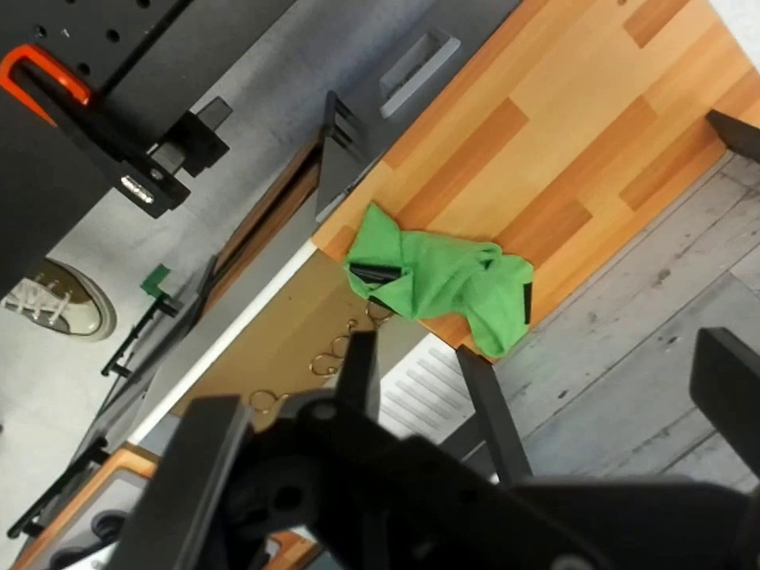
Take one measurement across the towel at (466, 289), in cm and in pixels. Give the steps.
Actual size ~ 18.9 cm
Endpoints: (356, 236), (529, 319)
Size in pixels = sqrt((529 - 356)**2 + (319 - 236)**2) = 192 px
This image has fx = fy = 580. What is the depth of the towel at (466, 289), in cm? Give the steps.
Depth = focal length * actual size / size in pixels = 580 * 18.9 / 192 = 57.1 cm
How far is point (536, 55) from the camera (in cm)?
47.3
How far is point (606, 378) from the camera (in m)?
0.48
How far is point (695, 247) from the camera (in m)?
0.48
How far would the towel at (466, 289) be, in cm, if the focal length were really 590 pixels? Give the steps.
Depth = focal length * actual size / size in pixels = 590 * 18.9 / 192 = 58.1 cm
